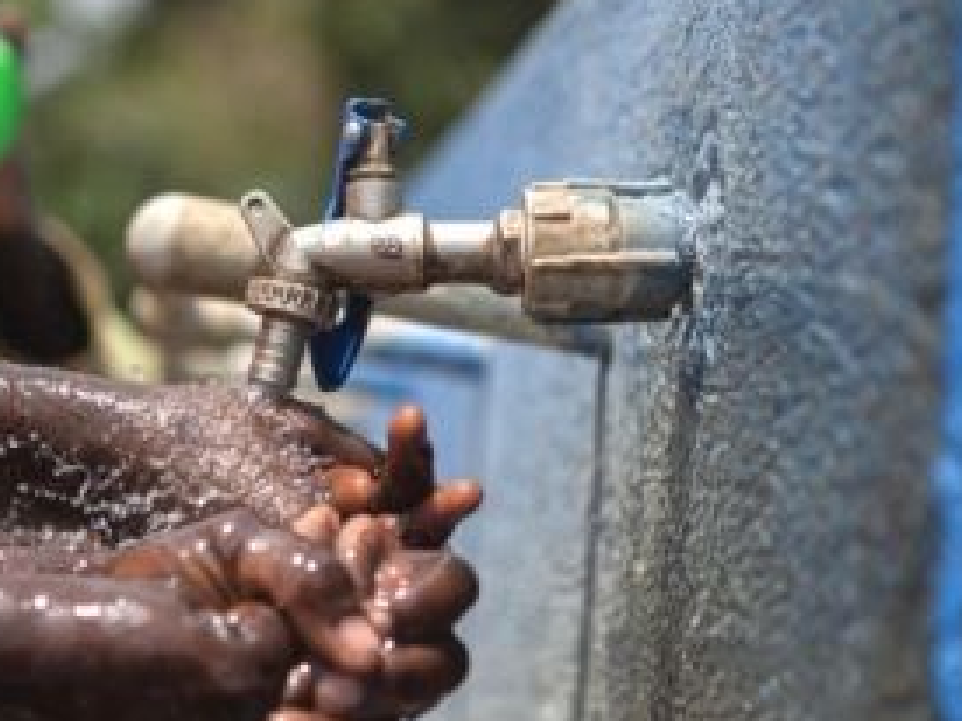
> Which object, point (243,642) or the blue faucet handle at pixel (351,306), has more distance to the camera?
the blue faucet handle at pixel (351,306)
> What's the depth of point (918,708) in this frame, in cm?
71.3 cm
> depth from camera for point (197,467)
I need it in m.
0.903 m
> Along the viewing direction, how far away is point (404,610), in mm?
806 mm
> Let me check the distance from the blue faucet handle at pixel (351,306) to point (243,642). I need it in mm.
187 mm
